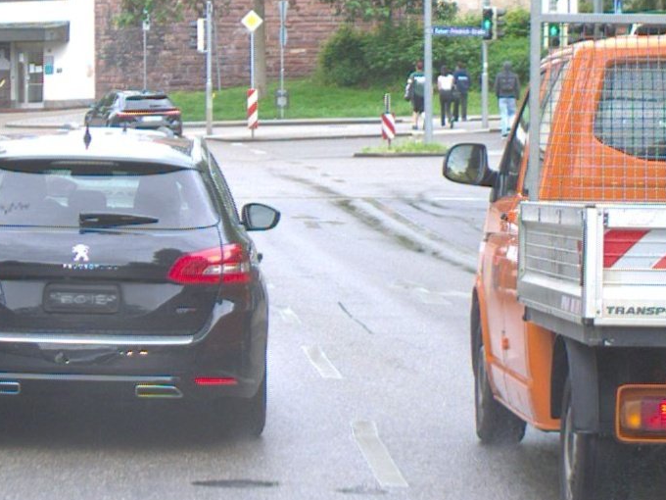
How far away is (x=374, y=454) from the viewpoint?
51.9 feet

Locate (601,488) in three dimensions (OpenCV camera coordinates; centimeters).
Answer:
(99, 87, 1250)

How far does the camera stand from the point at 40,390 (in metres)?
14.7

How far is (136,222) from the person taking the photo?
15002 millimetres

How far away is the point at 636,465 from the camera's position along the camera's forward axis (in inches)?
466

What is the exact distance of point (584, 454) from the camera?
13.4 m

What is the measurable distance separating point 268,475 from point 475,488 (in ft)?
2.98

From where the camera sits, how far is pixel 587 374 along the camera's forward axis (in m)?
13.5

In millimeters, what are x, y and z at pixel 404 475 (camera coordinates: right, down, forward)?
(315, 1001, 15050)

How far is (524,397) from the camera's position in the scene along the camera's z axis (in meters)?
15.4

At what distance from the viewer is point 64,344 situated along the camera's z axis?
1481cm

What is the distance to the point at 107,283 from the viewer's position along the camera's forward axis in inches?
579

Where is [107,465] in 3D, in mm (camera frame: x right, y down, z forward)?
(-996, 948, 14842)

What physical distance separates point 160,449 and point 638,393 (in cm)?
431
